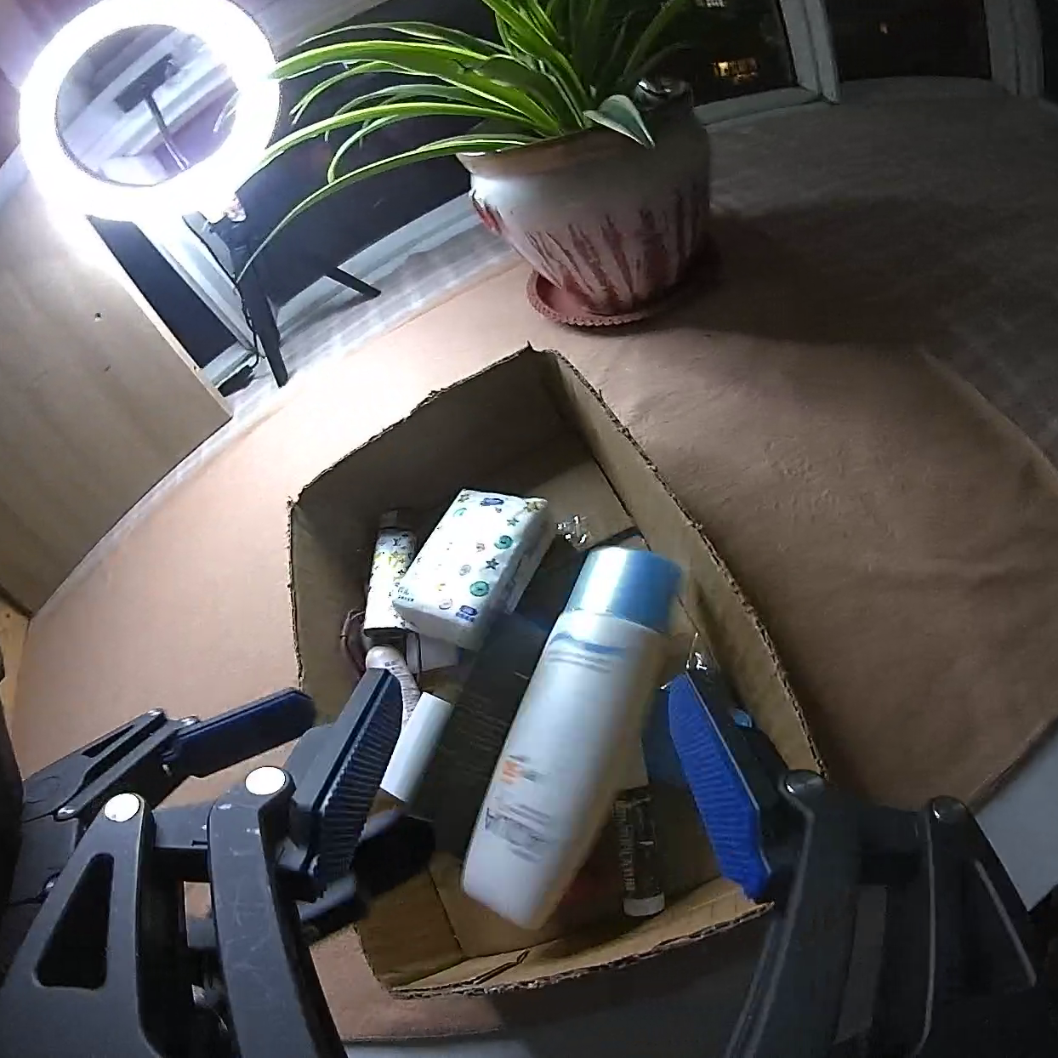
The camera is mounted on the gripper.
What would you say the width of the blue cap is (m)? No need to be exact. -> About 0.04 metres, judging by the image.
Can you tell me which is farther away, the potted plant or the blue cap? -> It's the potted plant.
Next: the box at column 523, row 426 or the bottle at column 580, row 718, which is closer to the camera? -> That's the bottle.
